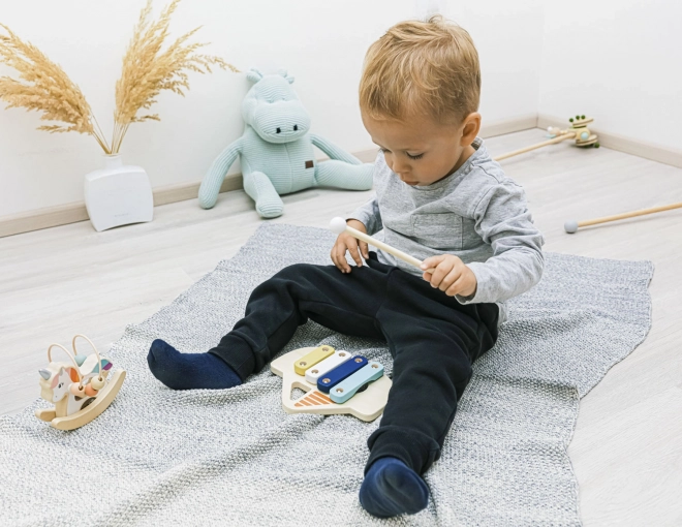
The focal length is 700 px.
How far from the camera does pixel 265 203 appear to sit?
1.66 metres

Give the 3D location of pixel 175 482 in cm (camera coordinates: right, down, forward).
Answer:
(-20, 26, 82)

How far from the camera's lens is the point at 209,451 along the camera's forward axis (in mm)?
888

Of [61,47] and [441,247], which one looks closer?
[441,247]

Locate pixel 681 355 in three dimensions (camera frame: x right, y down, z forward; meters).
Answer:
(0.52, 0.14, 1.06)

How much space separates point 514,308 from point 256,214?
2.42 feet

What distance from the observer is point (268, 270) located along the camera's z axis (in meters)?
1.40

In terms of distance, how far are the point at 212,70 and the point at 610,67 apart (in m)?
1.13

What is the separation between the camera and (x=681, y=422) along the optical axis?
0.92 m

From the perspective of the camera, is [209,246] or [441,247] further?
[209,246]

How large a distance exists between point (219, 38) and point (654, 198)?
1.13m

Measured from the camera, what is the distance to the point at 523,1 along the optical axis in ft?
7.02

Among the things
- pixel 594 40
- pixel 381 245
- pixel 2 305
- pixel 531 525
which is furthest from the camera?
pixel 594 40

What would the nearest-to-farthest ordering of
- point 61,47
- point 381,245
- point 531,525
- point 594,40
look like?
point 531,525 → point 381,245 → point 61,47 → point 594,40

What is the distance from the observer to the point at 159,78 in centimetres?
158

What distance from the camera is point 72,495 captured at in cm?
82

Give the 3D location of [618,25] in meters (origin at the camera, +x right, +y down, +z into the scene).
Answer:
(0.77, -0.66, 1.94)

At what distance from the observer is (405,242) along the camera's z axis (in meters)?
1.05

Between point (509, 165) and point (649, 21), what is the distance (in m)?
0.52

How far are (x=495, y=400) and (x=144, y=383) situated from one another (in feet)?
1.68

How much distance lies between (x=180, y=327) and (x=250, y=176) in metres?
0.65

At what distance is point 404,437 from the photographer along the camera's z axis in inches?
31.3

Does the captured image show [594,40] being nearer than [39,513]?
No
